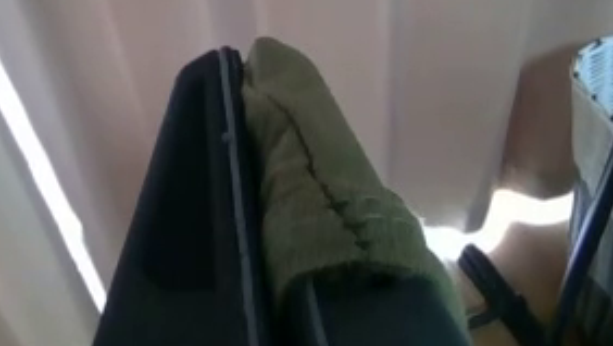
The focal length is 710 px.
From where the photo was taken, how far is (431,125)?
1.007m

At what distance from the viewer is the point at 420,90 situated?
94.6 centimetres

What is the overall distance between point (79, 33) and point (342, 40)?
0.287 meters

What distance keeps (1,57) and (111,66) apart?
0.131m

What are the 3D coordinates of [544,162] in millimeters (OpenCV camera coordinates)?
(363, -22, 1195)

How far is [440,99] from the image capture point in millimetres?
972

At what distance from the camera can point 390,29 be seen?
763 millimetres

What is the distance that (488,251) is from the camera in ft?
4.063

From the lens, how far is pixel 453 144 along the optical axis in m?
1.053

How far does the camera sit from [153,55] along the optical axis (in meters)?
0.678

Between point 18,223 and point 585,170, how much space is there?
0.671 metres

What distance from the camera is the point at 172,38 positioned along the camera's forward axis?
2.182ft

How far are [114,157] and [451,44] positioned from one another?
43.1 centimetres

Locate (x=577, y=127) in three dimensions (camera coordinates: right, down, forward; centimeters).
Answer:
(32.8, -6.0, 94.8)

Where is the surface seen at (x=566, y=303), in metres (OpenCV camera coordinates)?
(0.326, 0.164, 1.007)

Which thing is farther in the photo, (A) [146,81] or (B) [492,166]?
(B) [492,166]

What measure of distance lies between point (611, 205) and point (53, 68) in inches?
23.98

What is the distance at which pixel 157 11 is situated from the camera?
637 mm

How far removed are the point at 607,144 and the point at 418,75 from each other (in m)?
0.222

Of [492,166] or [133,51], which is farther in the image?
[492,166]
